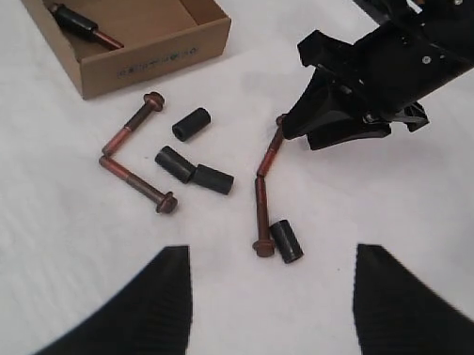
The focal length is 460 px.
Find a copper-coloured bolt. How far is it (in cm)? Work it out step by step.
Location: (152, 100)
Opposite edges: (102, 153), (160, 95)
Span in pixels = sqrt((160 - 102)^2 + (153 - 95)^2) = 82 px
Real span ≈ 7.6 cm
Distance from the camera = focal length * real span / span in pixels = 460 * 7.6 / 82 = 42.6 cm
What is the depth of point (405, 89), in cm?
33.5
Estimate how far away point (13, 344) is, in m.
0.320
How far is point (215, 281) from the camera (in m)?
0.380
